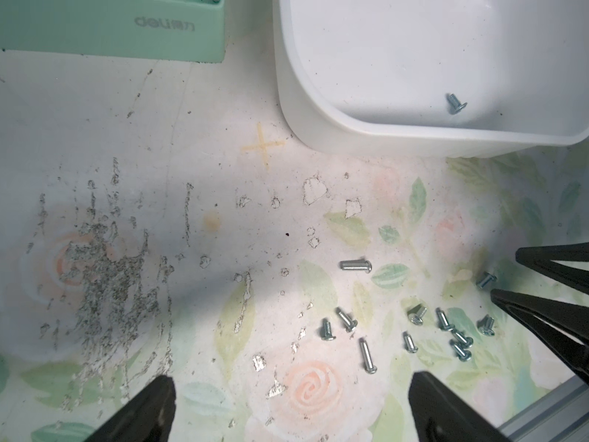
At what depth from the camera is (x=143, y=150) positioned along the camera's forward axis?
0.165m

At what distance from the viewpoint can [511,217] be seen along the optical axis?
24.7cm

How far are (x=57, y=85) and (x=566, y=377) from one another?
0.502 meters

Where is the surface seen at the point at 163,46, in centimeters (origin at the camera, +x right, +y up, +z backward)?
(-8.2, 10.2, -16.2)

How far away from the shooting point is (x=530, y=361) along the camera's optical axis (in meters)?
0.243

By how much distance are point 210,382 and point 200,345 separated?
0.083 feet

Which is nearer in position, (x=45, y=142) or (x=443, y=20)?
(x=45, y=142)

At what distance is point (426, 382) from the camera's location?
8.1 centimetres

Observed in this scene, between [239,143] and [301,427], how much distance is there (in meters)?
0.204

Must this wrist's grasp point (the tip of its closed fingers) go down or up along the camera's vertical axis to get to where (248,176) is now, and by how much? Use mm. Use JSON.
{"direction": "up", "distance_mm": 85}

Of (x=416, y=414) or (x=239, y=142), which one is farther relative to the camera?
(x=239, y=142)

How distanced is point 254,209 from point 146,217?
0.070 meters

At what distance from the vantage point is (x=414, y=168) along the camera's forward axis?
22.0 centimetres

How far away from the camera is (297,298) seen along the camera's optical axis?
0.186 meters

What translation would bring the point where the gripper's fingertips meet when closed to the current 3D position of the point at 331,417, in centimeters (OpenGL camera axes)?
(2.9, -8.9, -9.5)

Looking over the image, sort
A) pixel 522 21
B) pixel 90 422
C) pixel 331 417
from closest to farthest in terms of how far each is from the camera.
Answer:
1. pixel 90 422
2. pixel 331 417
3. pixel 522 21

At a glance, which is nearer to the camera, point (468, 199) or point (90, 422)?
point (90, 422)

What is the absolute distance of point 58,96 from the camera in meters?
0.155

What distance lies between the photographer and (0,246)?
0.469ft

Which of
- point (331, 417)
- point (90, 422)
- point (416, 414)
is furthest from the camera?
point (331, 417)

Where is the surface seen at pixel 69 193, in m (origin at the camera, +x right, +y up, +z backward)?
(-0.138, 0.016, -0.153)

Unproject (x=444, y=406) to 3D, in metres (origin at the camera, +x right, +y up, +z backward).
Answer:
(0.044, -0.051, -0.070)

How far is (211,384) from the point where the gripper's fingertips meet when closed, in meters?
0.107

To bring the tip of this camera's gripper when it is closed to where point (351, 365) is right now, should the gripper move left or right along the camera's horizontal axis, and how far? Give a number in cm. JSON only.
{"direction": "right", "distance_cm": 4.6}

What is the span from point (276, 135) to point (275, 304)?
11.8 cm

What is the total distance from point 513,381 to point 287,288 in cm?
24.9

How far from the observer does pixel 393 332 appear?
0.206 meters
